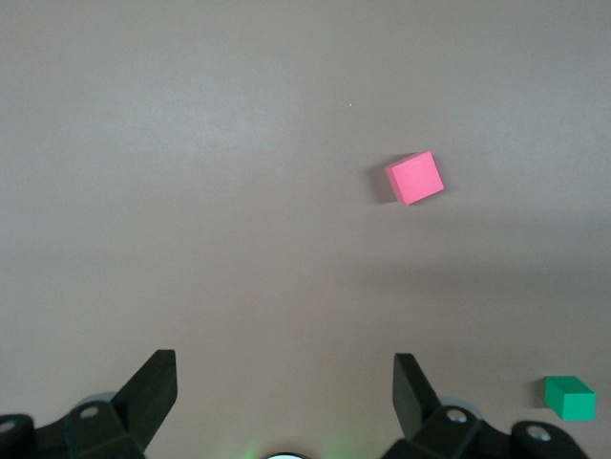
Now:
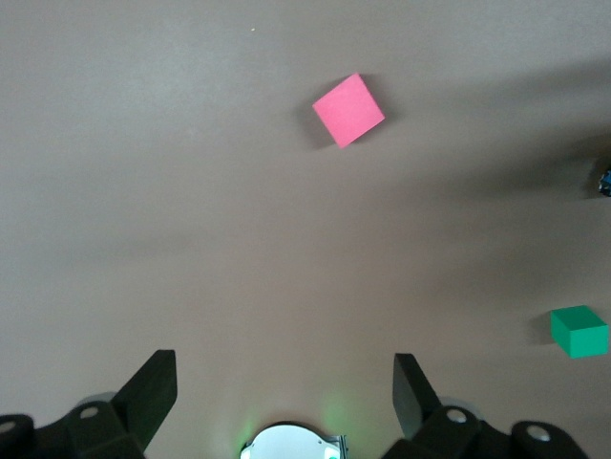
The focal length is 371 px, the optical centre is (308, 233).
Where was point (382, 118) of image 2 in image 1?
[442, 188]
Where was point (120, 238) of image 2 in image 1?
[188, 246]
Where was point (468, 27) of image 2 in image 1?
[508, 137]
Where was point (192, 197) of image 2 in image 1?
[264, 223]
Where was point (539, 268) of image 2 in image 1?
[540, 336]
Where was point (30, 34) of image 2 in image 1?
[173, 72]
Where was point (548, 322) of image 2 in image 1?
[543, 387]
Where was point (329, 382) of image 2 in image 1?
[341, 416]
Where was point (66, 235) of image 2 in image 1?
[139, 235]
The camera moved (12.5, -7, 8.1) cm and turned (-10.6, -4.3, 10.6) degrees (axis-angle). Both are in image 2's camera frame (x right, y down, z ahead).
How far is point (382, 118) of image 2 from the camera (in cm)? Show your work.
Match in image 1: (442, 188)
Lens distortion: small
Without the rotation = (442, 188) rotated by (10.6, 4.3, -10.6) degrees = (464, 85)
Shift in x = 464 - 382 = 82 px
Pixels from centre = 464 - 308 = 156 px
Depth = (focal length * move right - pixels from centre * move ahead) / shift = (371 * 12.5 - 156 * 8.1) / 82 = (4637.5 - 1263.6) / 82 = 3373.9 / 82 = 41.1 cm
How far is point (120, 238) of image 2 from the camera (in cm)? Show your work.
Match in image 1: (188, 246)
Lens distortion: small
Without the rotation = (188, 246) rotated by (10.6, 4.3, -10.6) degrees = (215, 197)
Shift in x = 215 - 120 = 95 px
Pixels from centre = 215 - 308 = -93 px
Depth = (focal length * move right - pixels from centre * move ahead) / shift = (371 * 12.5 - (-93) * 8.1) / 95 = (4637.5 - (-753.3)) / 95 = 5390.8 / 95 = 56.7 cm
